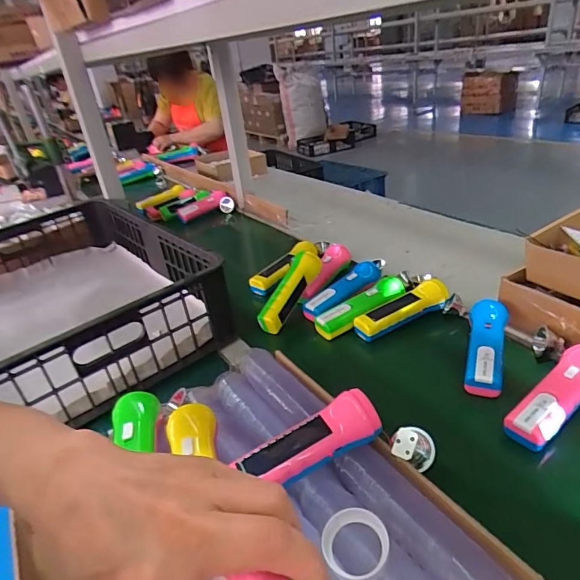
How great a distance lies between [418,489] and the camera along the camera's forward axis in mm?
396

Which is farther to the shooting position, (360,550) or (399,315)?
(399,315)

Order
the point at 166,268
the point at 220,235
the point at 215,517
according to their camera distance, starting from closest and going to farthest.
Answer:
the point at 215,517 → the point at 166,268 → the point at 220,235

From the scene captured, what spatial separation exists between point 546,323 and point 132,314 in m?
0.574

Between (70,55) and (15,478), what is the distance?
0.972 metres

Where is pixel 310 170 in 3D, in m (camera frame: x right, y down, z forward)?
(0.103, -0.608, 2.223)

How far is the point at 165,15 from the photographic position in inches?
21.28

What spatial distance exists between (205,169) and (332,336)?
3.782 ft

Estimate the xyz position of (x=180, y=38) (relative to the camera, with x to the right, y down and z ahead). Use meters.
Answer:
(-0.130, -0.299, 0.519)

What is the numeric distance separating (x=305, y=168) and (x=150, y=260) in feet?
5.137

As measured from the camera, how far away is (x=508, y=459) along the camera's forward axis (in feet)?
1.643

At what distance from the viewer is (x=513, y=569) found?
333 millimetres

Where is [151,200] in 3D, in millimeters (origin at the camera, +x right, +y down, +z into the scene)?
(-441, -288, 1396)

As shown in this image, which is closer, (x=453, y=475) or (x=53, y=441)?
(x=53, y=441)

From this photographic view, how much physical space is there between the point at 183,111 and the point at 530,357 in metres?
2.367

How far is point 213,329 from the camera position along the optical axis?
678 mm

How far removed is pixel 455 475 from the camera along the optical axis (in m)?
0.522

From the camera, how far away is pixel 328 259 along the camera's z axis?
855 millimetres

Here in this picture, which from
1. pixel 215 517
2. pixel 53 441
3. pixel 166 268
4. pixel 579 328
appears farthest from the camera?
pixel 166 268

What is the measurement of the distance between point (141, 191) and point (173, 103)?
105.9 cm

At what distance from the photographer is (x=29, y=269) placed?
1029 mm

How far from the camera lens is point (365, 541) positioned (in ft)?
1.229

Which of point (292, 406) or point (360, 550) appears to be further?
point (292, 406)
